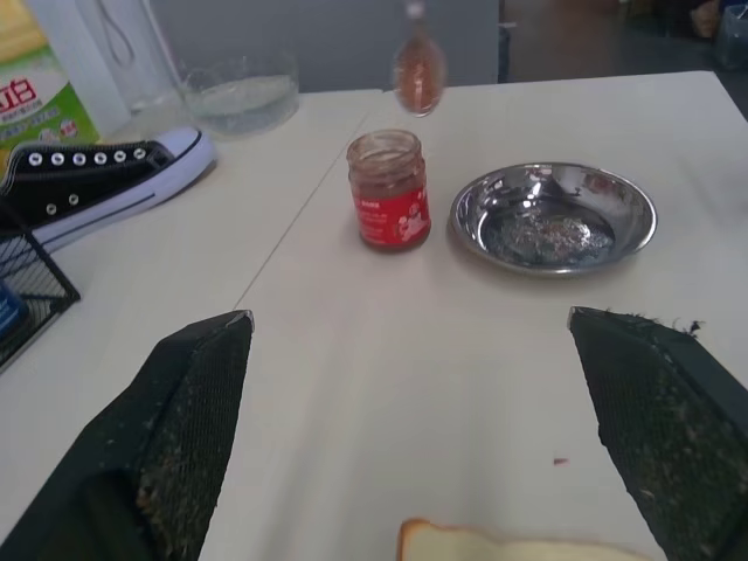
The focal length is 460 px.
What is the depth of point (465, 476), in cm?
22.5
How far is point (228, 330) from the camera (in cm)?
8.7
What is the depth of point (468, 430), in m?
0.24
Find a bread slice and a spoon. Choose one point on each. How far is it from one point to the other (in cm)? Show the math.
Bread slice: pixel (424, 542), depth ≈ 20.4 cm
Spoon: pixel (418, 76), depth ≈ 25.2 cm
Difference in the image plane ≈ 22.9 cm
Depth difference = 25.2 - 20.4 = 4.8 cm
Total distance = sqrt(difference in the image plane^2 + depth difference^2) = sqrt(22.9^2 + 4.8^2) = 23.4 cm
